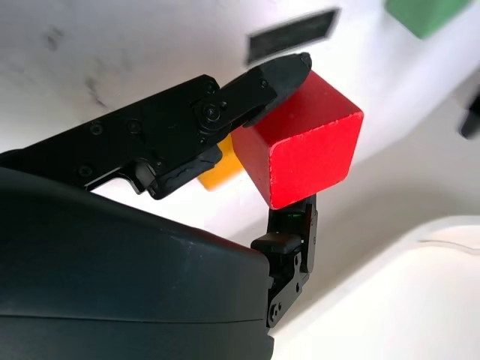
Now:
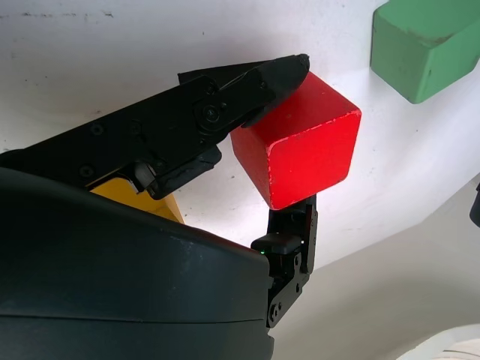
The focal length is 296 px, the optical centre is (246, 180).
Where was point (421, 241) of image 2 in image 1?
[403, 155]
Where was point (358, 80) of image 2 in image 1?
[372, 17]
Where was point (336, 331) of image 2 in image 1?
[331, 238]
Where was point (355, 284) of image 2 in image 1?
[345, 198]
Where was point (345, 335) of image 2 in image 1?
[339, 241]
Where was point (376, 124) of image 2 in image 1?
[380, 53]
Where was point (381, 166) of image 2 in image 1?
[379, 89]
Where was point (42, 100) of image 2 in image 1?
[150, 65]
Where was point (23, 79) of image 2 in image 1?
[142, 50]
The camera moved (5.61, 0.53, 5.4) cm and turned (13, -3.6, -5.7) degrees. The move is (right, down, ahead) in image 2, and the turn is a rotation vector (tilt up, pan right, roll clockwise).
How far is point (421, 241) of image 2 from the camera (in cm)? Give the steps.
In image 1: (403, 155)
Lens distortion: small
Without the rotation = (403, 155) rotated by (-13, 3.6, 5.7) degrees = (428, 240)
Parallax in x = 428 - 421 = 7 px, too small to triangulate
Estimated depth ≈ 101.2 cm
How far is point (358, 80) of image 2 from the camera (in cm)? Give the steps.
In image 1: (372, 17)
Lens distortion: small
Without the rotation = (372, 17) rotated by (-13, 3.6, 5.7) degrees = (394, 106)
Parallax in x = 394 - 358 = 36 px
Pixels from centre = 394 - 246 = 148 px
Depth = (focal length · move right - pixels from centre · move ahead) / parallax = (296 · 5.61 - 148 · 5.4) / 36 = (1660.56 - 799.2) / 36 = 861.36 / 36 = 23.9 cm
